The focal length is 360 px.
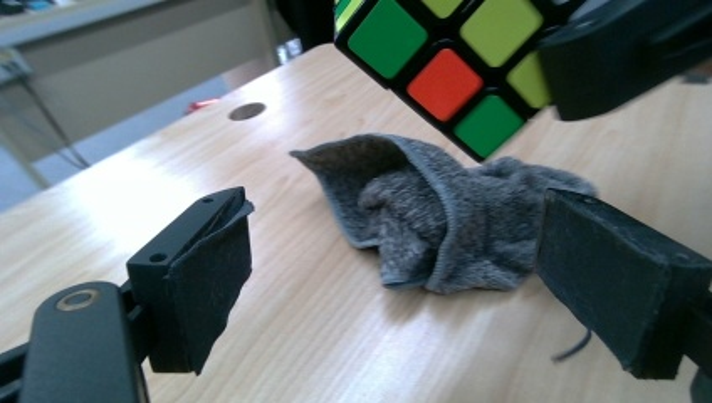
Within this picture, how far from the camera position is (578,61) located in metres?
0.084

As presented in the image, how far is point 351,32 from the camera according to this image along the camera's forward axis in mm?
91

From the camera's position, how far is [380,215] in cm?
23.9

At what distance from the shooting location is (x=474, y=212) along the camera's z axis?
19.6cm

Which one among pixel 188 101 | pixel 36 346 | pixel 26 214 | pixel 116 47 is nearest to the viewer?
pixel 36 346

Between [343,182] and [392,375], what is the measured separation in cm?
13.4

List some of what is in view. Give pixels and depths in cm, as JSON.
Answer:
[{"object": "cube", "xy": [445, 79], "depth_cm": 9.7}, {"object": "cloth", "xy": [445, 220], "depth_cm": 20.5}]

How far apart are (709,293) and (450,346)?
0.141 meters

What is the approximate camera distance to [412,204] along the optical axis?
217 mm

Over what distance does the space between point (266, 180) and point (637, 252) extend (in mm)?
305

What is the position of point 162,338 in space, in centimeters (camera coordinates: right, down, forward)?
(-3.8, 2.7, 7.1)

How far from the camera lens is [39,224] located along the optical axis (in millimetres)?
346

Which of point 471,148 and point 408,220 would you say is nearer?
point 471,148

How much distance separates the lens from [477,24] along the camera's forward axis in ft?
0.293

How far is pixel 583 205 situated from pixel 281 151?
322 mm

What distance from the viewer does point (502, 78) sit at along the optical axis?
0.316ft

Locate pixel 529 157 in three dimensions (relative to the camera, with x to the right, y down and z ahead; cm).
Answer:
(14.6, -3.6, 30.1)

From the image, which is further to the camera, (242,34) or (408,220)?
(242,34)
